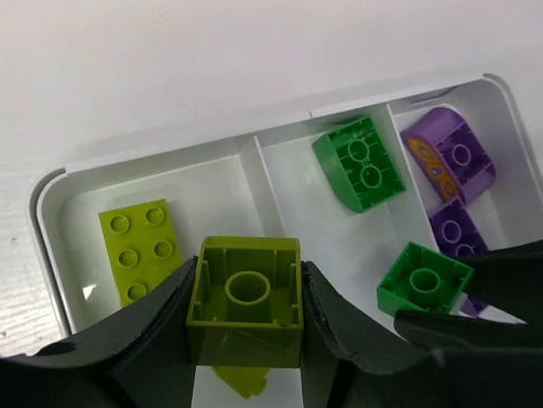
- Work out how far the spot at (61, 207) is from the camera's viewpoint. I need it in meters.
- 0.206 meters.
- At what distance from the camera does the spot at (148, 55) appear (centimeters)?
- 24.2 centimeters.
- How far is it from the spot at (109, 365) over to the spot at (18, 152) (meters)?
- 0.190 meters.
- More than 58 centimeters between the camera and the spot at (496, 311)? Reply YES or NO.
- NO.
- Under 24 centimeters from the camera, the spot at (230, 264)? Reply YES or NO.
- YES.
